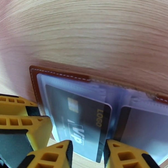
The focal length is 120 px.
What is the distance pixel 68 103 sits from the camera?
0.290ft

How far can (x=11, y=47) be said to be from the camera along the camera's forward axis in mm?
105

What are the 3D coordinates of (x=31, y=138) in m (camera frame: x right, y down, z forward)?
(-0.039, 0.039, 0.071)

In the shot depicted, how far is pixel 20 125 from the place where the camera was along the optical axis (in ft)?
0.244

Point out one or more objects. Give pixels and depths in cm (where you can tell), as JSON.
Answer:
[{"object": "clear sleeve", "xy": [55, 83]}, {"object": "dark credit card", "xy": [82, 118], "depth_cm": 8.8}]

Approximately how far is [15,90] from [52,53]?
0.325 feet

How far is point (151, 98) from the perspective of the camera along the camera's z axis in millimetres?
62

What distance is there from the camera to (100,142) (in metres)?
0.091

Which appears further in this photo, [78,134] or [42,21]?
[78,134]

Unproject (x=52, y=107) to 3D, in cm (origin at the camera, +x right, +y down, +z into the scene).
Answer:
(-2.8, 2.1, 10.1)

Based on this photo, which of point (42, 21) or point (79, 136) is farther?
point (79, 136)

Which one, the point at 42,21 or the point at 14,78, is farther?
the point at 14,78

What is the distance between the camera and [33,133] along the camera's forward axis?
74 mm

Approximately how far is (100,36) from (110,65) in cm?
1.8

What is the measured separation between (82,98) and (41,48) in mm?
51

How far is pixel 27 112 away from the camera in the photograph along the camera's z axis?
11.8cm

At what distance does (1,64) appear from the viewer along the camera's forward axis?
134mm
